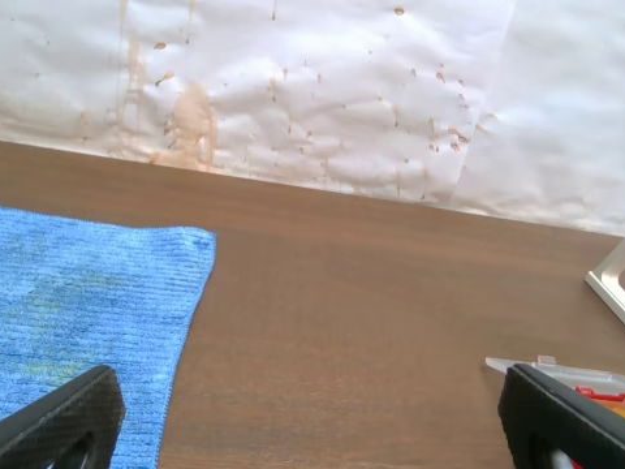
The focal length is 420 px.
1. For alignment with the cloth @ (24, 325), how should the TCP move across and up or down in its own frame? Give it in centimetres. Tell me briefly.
Move 21.6 centimeters to the left and 12.3 centimeters down.
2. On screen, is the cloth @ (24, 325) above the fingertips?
Yes.
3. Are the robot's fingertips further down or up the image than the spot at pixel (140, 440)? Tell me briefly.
In the image, the robot's fingertips appear further up.
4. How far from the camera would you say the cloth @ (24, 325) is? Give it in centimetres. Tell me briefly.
The camera is separated from the cloth @ (24, 325) by 31.1 centimeters.
